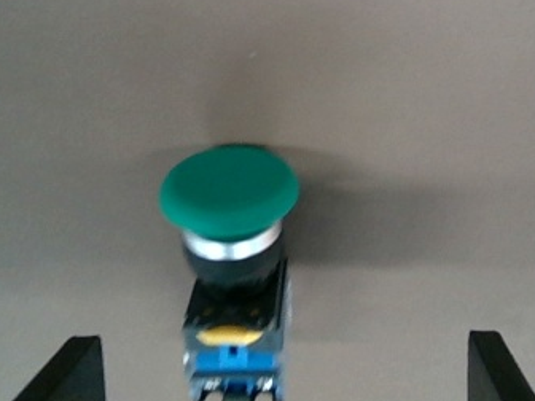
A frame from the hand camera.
> What's the camera depth reading for the green button?
1. 7 in
2. 3 in
3. 2 in
4. 4 in
1. 7 in
> Planning a pinch grasp: is the green button narrower than the 0.59 in finger gap?
1. No
2. Yes
1. No
